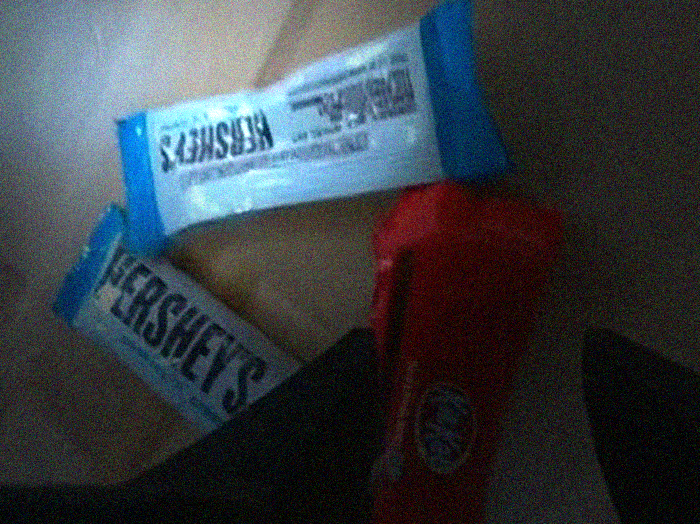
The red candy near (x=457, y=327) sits eight millimetres from the gripper's fingertips.
